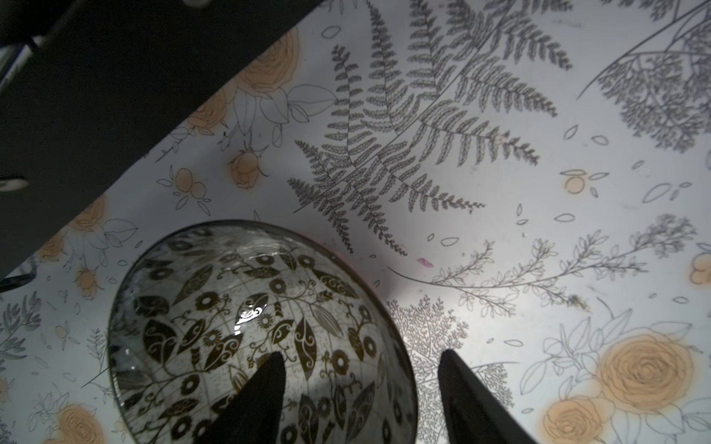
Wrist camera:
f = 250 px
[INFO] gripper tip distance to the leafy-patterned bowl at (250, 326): 7 cm
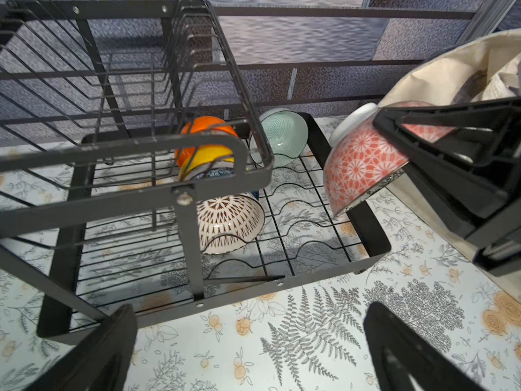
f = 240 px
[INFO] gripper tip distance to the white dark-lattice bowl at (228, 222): 26 cm
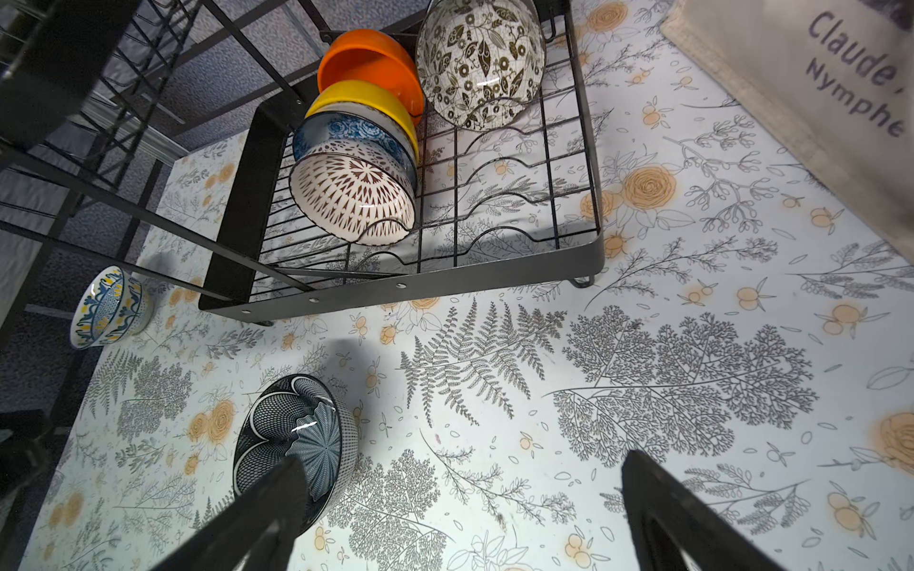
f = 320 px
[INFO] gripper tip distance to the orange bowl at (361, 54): 37 cm
